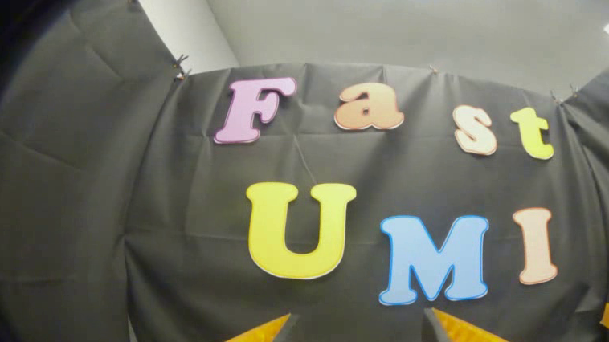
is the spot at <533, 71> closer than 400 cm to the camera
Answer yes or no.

yes

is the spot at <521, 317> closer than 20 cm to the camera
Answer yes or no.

no

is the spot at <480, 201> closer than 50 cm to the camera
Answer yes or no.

no

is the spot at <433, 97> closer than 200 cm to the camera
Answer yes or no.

yes

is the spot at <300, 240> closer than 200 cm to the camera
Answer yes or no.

yes

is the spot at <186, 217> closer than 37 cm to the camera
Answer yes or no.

no

